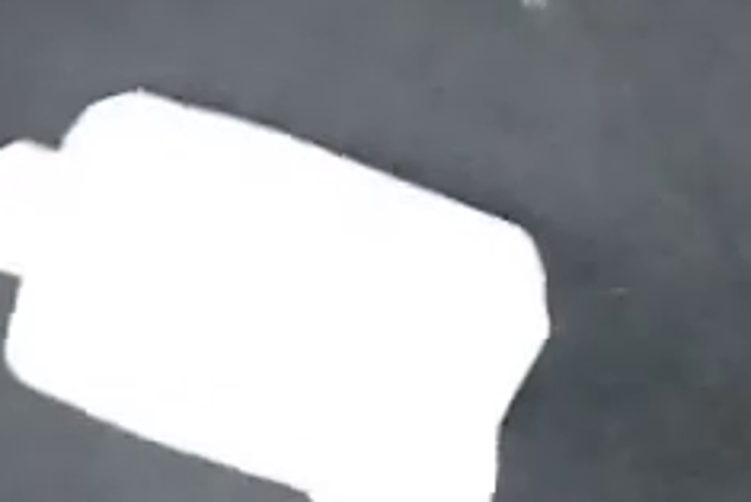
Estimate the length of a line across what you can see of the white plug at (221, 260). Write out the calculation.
Actual size: about 6.3 cm
Endpoints: (72, 129), (491, 499)
Size in the image = sqrt((491 - 72)^2 + (499 - 129)^2) = 559 px
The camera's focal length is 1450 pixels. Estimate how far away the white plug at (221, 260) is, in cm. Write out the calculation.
Depth = focal length * actual size / size in the image = 1450 * 6.3 / 559 = 16.3 cm
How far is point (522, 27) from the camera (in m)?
0.15
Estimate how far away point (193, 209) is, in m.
0.15
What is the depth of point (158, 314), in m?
0.16
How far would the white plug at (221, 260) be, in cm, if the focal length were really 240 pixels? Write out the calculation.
Depth = focal length * actual size / size in the image = 240 * 6.3 / 559 = 2.7 cm
